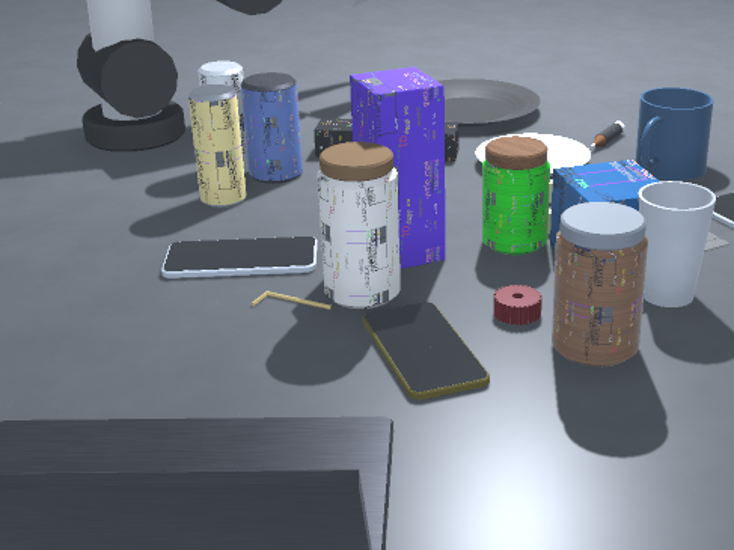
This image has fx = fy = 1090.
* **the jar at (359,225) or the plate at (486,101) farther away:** The plate.
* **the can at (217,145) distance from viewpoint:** 1246 millimetres.
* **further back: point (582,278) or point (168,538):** Point (582,278).
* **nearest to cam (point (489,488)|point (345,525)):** Point (345,525).
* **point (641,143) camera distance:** 1276 millimetres.
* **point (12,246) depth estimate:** 1209 millimetres.
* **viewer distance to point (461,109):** 1570 millimetres.
